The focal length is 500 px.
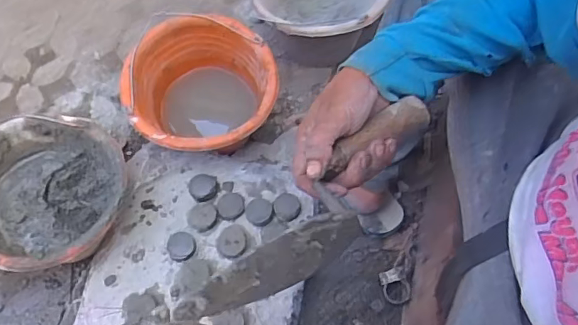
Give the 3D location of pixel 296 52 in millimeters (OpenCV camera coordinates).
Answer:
(15, -224, 1023)

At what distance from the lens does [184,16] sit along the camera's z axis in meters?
0.870

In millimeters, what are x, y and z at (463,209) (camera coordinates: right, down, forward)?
(188, 50, 540)

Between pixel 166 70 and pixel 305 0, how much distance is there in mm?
322

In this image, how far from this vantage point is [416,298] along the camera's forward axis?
0.786 metres

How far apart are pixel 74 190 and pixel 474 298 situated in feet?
2.160

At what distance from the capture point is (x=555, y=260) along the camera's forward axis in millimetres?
391

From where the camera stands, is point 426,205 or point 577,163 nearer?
point 577,163

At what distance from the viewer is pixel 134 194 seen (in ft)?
2.716

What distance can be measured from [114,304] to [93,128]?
10.71 inches

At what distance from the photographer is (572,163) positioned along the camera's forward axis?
35.9cm

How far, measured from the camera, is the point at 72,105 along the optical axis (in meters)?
0.997

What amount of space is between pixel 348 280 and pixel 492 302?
39.0cm

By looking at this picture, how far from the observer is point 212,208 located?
0.808 metres

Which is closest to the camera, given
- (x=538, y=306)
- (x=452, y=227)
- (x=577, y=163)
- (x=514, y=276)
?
(x=577, y=163)

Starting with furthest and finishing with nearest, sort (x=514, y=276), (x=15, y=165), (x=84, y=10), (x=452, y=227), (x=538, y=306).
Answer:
(x=84, y=10) → (x=15, y=165) → (x=452, y=227) → (x=514, y=276) → (x=538, y=306)

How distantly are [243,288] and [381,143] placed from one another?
173mm

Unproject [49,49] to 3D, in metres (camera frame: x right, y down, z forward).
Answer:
(-0.502, -0.237, 1.057)

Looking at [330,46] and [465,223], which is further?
[330,46]

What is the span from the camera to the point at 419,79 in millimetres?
473

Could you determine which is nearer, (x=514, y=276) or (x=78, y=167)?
(x=514, y=276)

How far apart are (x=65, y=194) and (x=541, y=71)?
72.7cm

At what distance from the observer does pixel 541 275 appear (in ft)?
1.305
